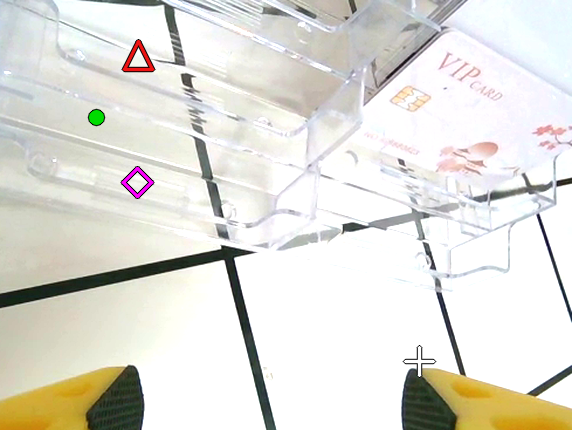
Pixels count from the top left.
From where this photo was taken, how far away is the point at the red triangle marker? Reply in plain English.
The depth is 16.7 cm.
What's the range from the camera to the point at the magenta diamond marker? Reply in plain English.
Its depth is about 15.5 cm.
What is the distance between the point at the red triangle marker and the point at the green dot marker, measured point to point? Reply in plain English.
Somewhere around 3.0 cm.
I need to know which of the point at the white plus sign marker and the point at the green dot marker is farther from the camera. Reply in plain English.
My answer is the point at the white plus sign marker.
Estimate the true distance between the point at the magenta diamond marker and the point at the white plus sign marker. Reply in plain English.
13.8 cm
